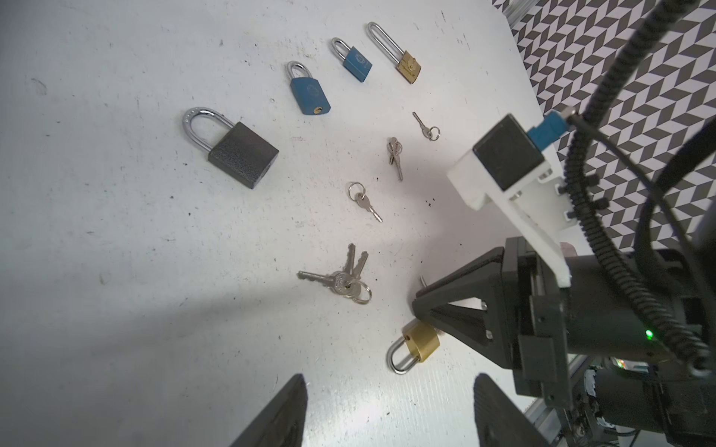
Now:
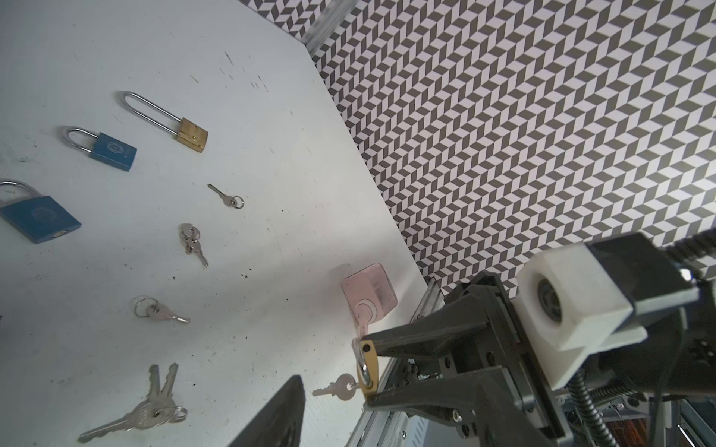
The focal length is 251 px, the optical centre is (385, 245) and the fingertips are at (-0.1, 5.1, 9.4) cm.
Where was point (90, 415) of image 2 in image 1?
[307, 259]
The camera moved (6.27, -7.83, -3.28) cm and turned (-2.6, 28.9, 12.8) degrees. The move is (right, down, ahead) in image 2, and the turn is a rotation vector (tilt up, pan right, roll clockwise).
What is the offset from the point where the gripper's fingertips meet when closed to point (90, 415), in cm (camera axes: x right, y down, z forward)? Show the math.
Same point in image 1: (307, 259)
Lens distortion: small, but non-square pixels can throw off triangulation
Depth by eye ≈ 15.9 cm
Right of the camera ≈ -18.9 cm
Down from the camera ≈ 10.0 cm
From the fingertips = (right, down, depth) - fingertips = (-18.9, 10.0, 15.9) - (-0.1, 5.1, 9.4) = (-18.8, 4.9, 6.5) cm
Between the fingers? no
